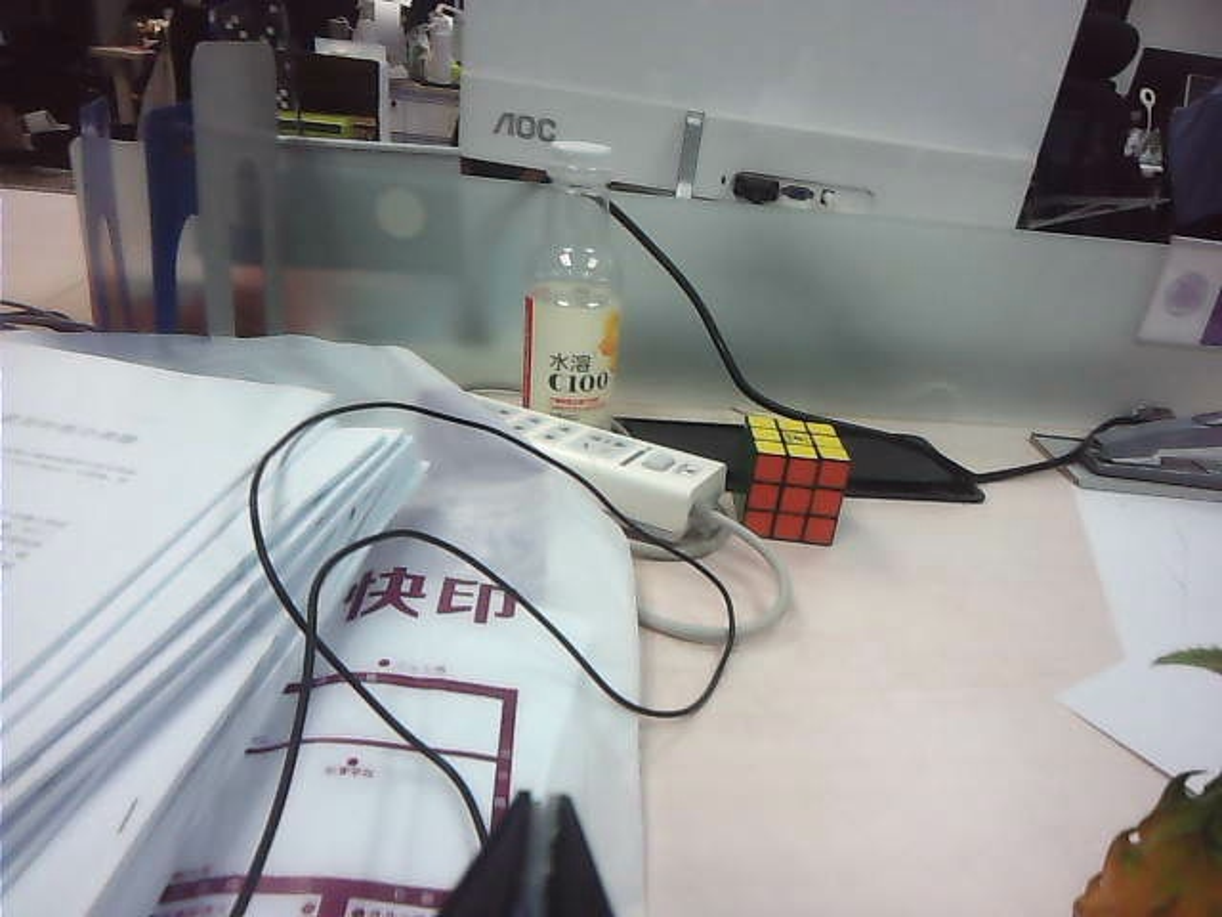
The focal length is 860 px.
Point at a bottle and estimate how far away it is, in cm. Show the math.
Pixel: (569, 354)
Opposite edges: (532, 280), (620, 286)
Span in pixels = sqrt((620 - 532)^2 + (286 - 280)^2) = 88 px
Physical span: about 5.7 cm
Depth = focal length * physical span / span in pixels = 860 * 5.7 / 88 = 55.7 cm
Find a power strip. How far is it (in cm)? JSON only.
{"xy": [655, 486], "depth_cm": 48.4}
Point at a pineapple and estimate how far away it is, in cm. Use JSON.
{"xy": [1165, 864], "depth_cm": 21.5}
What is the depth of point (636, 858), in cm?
30.6
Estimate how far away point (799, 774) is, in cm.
35.7
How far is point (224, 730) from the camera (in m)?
0.269
